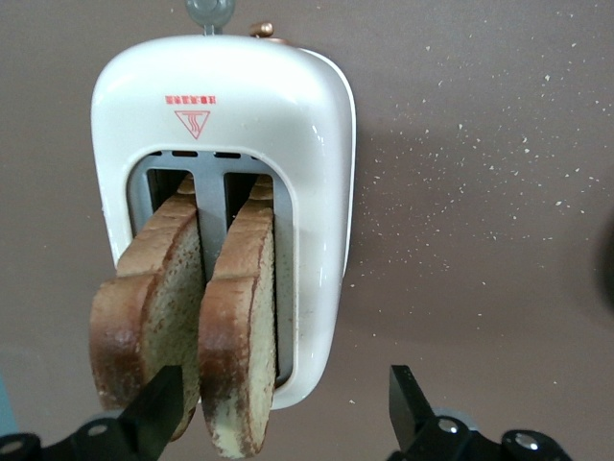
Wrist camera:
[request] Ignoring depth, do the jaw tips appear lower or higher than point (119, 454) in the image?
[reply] higher
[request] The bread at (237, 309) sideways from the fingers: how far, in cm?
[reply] 1.7 left
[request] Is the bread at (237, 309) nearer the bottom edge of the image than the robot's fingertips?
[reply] no
